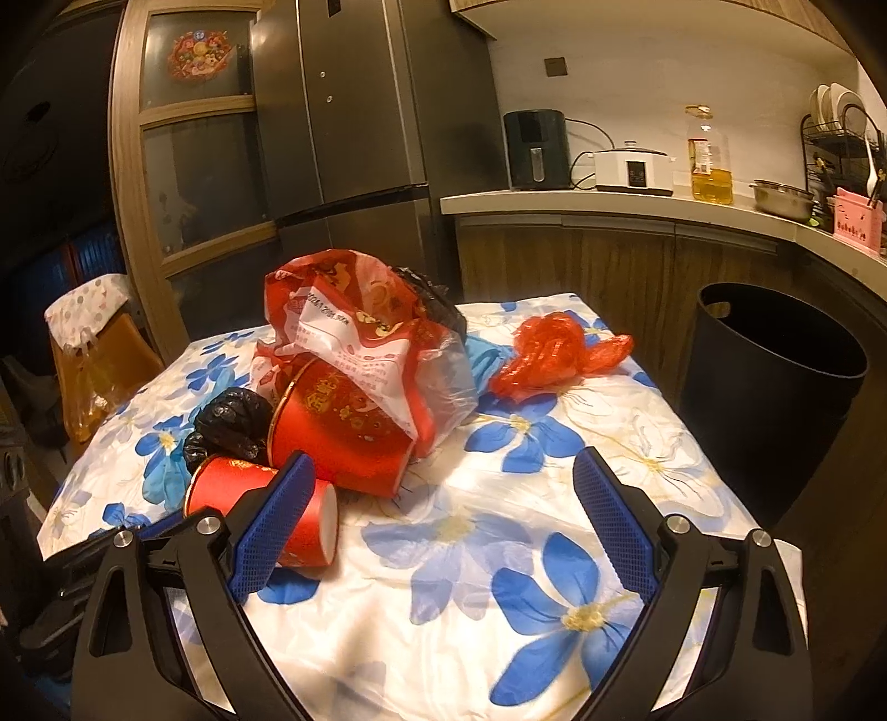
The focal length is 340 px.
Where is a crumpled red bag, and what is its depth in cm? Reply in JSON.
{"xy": [555, 355], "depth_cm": 27.6}
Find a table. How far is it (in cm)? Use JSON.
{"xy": [488, 555], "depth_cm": 17.0}
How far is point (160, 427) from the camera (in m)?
0.294
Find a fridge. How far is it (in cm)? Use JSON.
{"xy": [361, 139], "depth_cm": 79.7}
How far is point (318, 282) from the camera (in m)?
0.175
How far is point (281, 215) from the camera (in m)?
1.127
